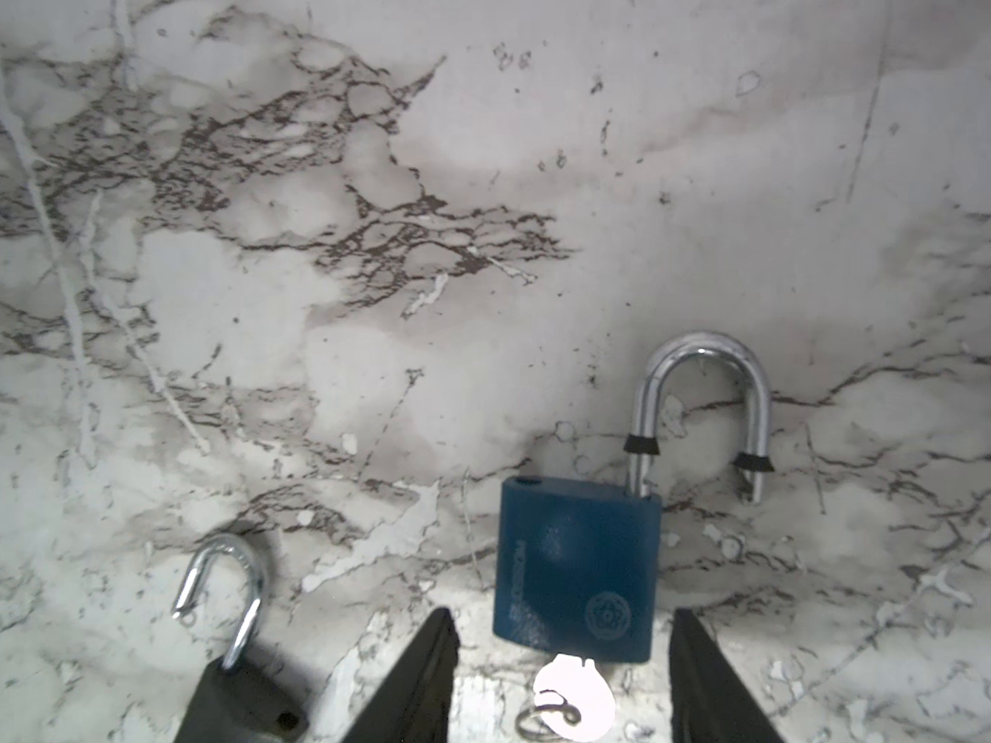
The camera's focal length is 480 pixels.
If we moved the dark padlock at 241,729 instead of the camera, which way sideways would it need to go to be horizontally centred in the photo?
right
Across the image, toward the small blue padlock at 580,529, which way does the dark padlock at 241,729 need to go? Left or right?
right
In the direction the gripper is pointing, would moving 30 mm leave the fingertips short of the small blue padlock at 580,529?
no
